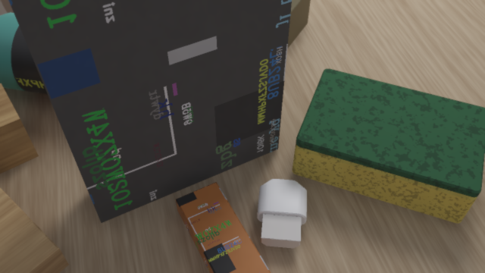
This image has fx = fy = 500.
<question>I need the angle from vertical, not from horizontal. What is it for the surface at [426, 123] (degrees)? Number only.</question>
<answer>90</answer>
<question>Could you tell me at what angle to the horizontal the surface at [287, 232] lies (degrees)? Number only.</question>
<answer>0</answer>
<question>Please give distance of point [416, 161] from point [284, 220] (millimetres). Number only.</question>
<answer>83</answer>
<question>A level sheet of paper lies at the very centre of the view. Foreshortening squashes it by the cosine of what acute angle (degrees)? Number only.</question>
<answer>40</answer>
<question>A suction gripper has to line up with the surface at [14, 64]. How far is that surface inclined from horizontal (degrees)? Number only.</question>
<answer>63</answer>
